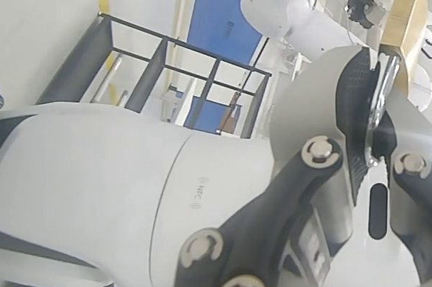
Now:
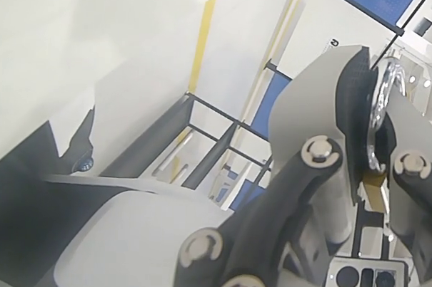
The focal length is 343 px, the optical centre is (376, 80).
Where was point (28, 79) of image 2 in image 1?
out of view
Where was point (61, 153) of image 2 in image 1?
out of view
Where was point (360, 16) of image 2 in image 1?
out of view
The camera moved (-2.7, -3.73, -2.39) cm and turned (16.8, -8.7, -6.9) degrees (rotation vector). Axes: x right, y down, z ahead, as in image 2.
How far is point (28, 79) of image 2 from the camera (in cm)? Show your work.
In image 1: out of view, so can't triangulate
Estimated depth ≈ 16.2 cm
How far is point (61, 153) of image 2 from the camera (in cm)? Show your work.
In image 1: out of view, so can't triangulate
Estimated depth ≈ 72.3 cm
